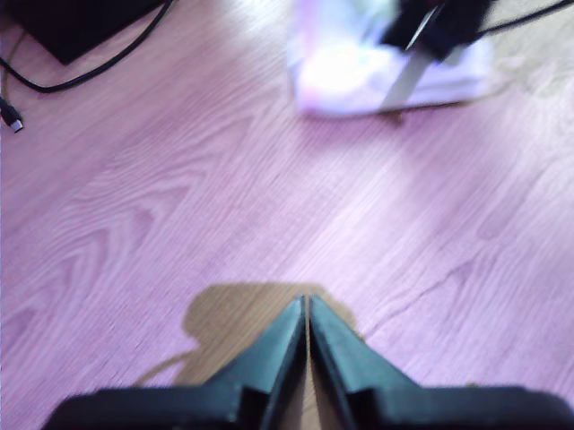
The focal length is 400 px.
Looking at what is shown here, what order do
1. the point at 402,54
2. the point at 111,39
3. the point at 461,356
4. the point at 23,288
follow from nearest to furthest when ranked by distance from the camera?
the point at 461,356
the point at 23,288
the point at 402,54
the point at 111,39

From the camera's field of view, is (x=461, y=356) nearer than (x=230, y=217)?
Yes

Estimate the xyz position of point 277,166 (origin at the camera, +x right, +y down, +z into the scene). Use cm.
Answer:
(-1.1, -3.8, 28.5)

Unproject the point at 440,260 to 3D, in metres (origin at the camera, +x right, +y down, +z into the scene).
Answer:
(0.088, 0.024, 0.243)

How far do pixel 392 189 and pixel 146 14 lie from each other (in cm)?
28.3

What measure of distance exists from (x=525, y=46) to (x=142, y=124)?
303 mm

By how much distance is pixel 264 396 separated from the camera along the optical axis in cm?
7.0

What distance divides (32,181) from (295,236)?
197mm

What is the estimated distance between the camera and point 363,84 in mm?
300

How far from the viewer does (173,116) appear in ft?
1.035

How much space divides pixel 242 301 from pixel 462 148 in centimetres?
17.9

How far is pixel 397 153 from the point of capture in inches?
11.07

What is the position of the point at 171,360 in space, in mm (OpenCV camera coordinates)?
(-68, 79, 228)

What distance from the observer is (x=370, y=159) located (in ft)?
0.923

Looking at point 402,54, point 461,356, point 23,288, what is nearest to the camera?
point 461,356

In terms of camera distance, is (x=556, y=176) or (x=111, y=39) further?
(x=111, y=39)

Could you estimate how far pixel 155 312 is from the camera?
0.242 meters

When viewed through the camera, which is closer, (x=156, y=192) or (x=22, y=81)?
(x=156, y=192)

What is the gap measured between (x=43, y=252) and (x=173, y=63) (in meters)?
0.182

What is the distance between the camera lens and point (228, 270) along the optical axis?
0.251 m

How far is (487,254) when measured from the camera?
242 mm

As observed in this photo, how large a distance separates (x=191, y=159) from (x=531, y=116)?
0.242 metres

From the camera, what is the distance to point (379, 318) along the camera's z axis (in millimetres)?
229
